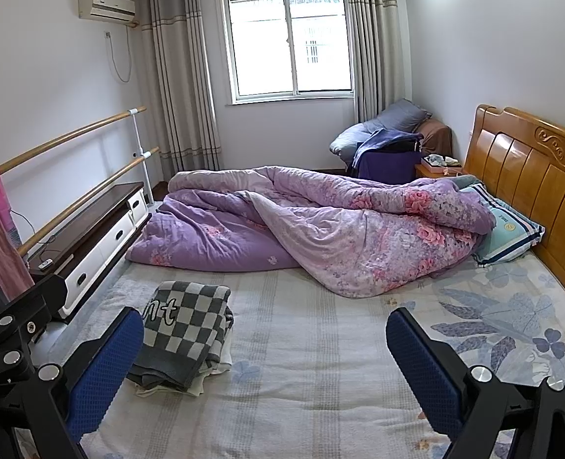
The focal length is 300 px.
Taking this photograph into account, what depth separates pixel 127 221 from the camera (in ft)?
7.822

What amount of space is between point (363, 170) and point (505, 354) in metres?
1.950

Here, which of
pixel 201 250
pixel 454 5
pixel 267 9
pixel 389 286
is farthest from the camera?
pixel 267 9

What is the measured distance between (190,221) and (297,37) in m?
2.777

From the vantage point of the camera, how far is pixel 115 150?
8.777 feet

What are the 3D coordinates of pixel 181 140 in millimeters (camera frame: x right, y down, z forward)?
(-1223, -1088, 3409)

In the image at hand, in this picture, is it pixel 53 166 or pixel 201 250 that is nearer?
pixel 201 250

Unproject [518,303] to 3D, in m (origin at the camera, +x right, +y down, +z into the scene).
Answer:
(0.925, 0.286, 0.881)

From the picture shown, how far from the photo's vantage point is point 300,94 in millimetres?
3323

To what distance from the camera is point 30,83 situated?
1.458 meters

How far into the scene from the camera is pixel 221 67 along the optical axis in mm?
3120

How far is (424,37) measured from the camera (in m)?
2.395

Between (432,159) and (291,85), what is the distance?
1.916m

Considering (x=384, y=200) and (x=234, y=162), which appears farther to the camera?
(x=234, y=162)

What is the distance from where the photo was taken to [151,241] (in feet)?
4.375

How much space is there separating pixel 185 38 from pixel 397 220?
10.307ft

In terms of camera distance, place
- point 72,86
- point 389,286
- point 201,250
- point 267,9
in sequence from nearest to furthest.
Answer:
point 389,286
point 201,250
point 72,86
point 267,9

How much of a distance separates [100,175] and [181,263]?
6.196 feet

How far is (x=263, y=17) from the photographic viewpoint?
9.557ft

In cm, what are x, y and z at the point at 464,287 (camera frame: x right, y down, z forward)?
(73.0, 23.0, 103.1)

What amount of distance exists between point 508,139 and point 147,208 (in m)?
3.041

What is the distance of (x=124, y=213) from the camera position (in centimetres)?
234.9

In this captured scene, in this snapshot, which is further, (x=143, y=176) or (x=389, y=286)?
(x=143, y=176)
